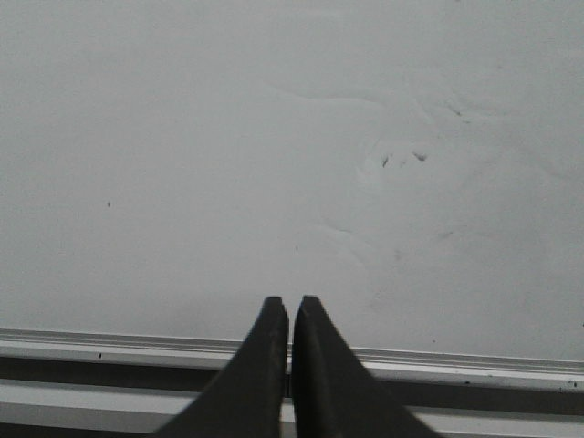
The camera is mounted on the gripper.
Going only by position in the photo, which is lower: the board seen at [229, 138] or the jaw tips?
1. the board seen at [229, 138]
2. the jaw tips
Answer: 2
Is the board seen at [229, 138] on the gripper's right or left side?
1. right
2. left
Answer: 2
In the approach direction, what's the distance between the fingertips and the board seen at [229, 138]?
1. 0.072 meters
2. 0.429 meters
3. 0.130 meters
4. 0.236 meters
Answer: 3
